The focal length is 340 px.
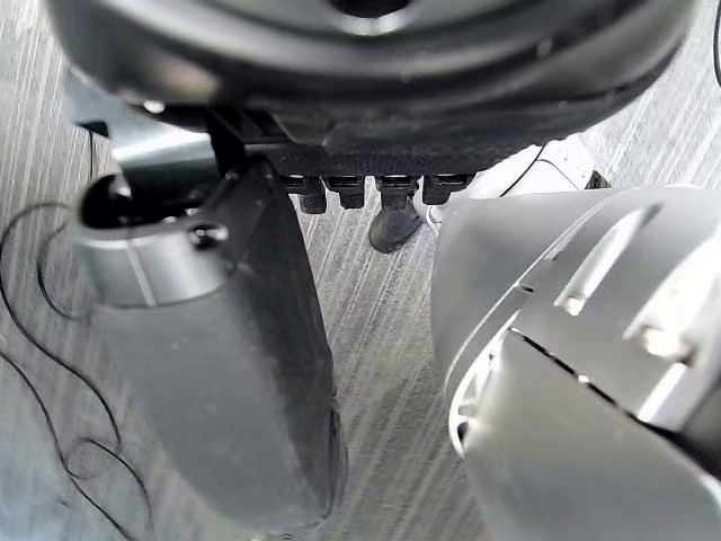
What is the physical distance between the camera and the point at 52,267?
2.272 feet

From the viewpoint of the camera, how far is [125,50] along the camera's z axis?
0.038m

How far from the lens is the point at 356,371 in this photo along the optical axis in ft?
2.247

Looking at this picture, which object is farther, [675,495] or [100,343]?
[100,343]

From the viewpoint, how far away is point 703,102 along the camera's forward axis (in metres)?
0.542

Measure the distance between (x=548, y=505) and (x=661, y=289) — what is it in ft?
0.198

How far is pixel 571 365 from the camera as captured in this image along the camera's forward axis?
9.1 centimetres

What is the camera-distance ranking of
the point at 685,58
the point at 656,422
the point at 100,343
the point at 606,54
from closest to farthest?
1. the point at 606,54
2. the point at 656,422
3. the point at 685,58
4. the point at 100,343

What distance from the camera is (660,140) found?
56.0cm

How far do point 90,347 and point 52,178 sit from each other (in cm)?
34.9

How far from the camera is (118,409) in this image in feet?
2.484

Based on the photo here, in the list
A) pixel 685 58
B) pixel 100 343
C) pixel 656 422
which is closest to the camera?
pixel 656 422

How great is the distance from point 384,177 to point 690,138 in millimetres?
719

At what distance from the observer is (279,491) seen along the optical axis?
0.197 feet

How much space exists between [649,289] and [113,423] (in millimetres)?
990

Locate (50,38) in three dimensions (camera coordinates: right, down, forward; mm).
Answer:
(-554, -416, 578)

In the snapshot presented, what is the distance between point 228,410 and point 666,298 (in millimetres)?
102

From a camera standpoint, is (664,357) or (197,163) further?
(664,357)

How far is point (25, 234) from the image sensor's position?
678mm

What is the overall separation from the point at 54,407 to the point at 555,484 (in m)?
1.056

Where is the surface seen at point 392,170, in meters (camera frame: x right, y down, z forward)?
(0.007, -0.028, 0.090)

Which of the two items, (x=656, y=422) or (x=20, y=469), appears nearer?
(x=656, y=422)

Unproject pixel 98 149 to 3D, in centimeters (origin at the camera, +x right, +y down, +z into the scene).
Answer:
(-47.9, -22.6, 60.8)
